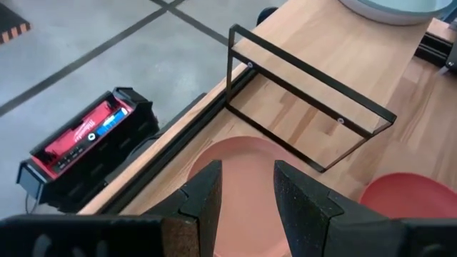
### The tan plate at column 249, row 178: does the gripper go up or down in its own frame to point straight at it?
down

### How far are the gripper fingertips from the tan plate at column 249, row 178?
about 26.7 cm

